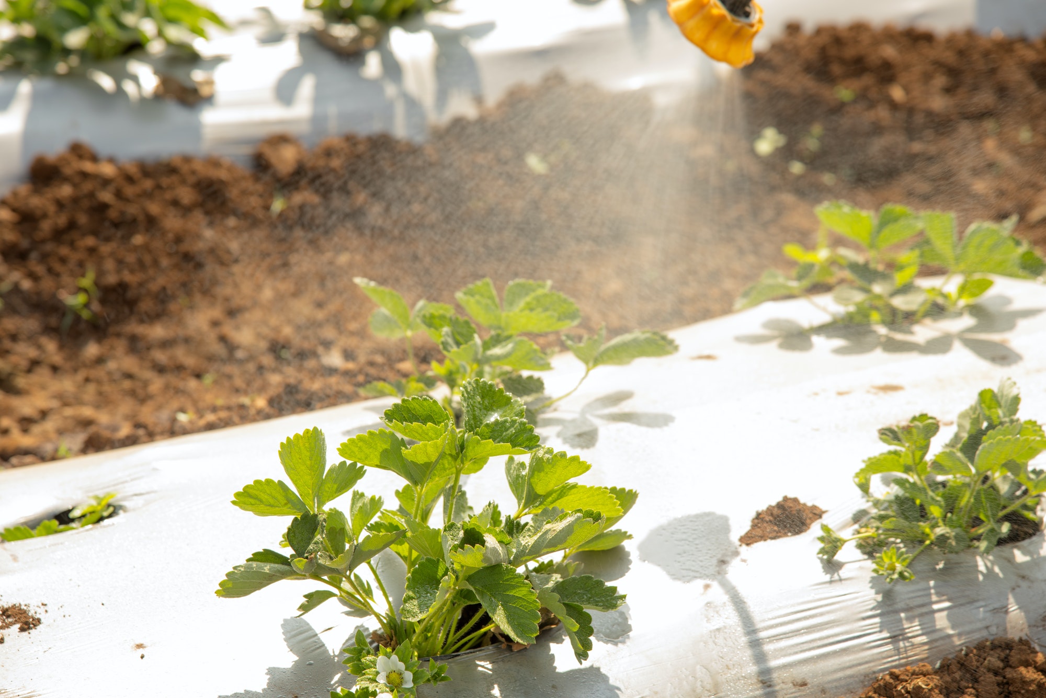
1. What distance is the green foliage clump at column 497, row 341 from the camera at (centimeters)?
Its depth is about 77.6 centimeters.
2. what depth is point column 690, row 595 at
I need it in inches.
Depth: 26.0 inches.
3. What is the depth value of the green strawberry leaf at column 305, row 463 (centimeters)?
About 58.7 centimeters.
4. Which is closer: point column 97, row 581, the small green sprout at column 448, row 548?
The small green sprout at column 448, row 548 sits closer.
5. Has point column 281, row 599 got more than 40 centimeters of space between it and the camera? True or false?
true
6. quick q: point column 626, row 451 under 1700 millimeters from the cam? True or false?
true
